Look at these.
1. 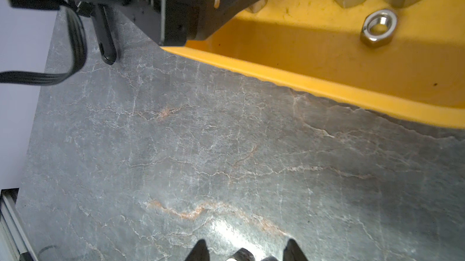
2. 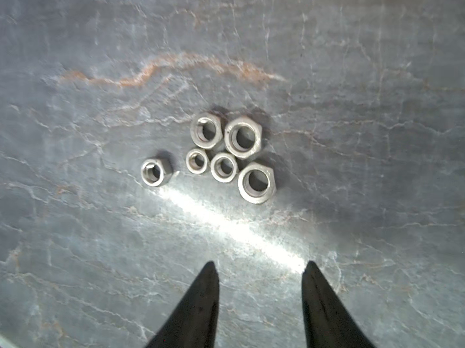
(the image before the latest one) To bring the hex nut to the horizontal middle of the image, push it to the left.
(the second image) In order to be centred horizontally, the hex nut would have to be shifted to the right.
